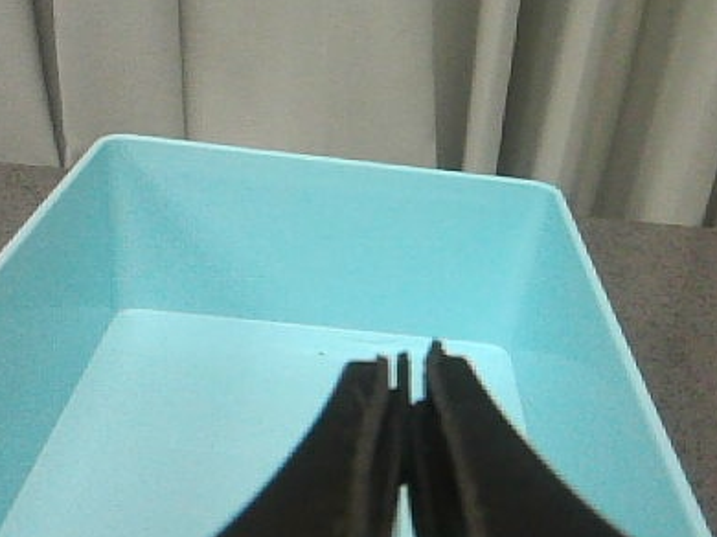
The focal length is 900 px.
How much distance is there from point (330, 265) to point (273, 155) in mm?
70

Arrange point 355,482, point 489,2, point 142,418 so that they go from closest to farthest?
1. point 355,482
2. point 142,418
3. point 489,2

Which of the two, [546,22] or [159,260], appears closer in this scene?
[159,260]

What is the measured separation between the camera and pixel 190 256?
1.628 feet

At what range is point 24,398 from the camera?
383mm

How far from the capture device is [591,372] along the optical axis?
1.193 ft

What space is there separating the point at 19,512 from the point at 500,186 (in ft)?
0.882

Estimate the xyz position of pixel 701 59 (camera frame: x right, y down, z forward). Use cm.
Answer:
(25.4, -15.5, 65.1)

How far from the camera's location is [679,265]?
2.117 ft

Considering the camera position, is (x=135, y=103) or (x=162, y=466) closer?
(x=162, y=466)

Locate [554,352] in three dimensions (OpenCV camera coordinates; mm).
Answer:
(92, 39, 421)

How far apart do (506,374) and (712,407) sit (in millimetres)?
114

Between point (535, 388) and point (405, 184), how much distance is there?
0.407ft

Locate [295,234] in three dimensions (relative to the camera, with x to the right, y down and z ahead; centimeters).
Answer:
(-3.4, -1.8, 48.8)

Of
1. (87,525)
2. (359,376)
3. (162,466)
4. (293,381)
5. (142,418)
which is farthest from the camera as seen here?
(293,381)

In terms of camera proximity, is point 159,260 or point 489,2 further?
point 489,2

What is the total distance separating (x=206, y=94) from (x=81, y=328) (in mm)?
269

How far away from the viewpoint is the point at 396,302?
50.6cm

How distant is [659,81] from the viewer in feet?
2.239

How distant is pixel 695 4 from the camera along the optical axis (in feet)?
2.106

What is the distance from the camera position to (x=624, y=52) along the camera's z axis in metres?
0.672

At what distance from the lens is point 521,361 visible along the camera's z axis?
1.566 feet

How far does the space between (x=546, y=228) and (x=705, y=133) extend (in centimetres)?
28.0
